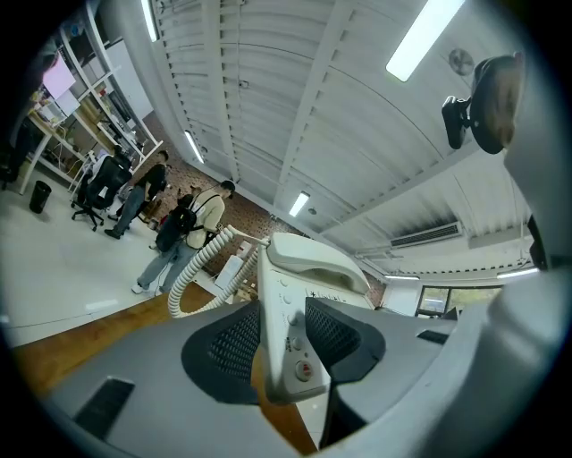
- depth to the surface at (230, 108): 170cm
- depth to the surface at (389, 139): 112cm
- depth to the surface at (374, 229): 257cm
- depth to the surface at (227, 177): 382cm
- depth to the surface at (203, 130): 245cm
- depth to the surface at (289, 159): 210cm
